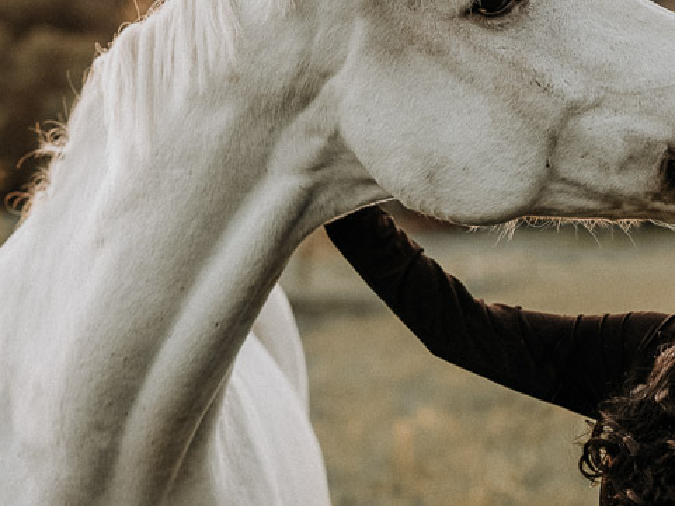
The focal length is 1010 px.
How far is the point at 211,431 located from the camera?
1.83 metres

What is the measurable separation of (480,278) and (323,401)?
10238mm

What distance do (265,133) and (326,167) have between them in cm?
11

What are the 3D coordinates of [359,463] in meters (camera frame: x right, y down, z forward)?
(0.19, 1.65, 7.89)

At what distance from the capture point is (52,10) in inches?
1082

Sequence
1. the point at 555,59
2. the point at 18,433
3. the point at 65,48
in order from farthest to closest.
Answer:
1. the point at 65,48
2. the point at 18,433
3. the point at 555,59

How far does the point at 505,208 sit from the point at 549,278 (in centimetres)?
1840

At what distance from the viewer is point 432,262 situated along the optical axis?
215 centimetres

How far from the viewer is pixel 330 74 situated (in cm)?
162

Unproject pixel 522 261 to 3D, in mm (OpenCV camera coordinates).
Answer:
(4260, 197, 22780)

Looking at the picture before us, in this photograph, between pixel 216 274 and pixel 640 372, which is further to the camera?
pixel 640 372

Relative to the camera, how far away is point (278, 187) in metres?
1.65

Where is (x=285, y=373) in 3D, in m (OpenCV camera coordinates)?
(-0.17, 0.40, 3.39)

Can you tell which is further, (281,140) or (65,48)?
(65,48)

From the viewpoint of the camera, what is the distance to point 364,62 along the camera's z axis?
1598mm

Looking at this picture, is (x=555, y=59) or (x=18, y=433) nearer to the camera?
(x=555, y=59)

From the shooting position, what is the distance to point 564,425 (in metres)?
8.84

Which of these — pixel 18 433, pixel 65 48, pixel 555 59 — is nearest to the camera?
pixel 555 59

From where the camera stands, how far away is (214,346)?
1657mm

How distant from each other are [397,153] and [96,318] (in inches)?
21.9

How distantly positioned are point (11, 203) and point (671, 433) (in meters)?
1.62

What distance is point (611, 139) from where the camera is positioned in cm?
150

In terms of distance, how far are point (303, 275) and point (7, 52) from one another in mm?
9721
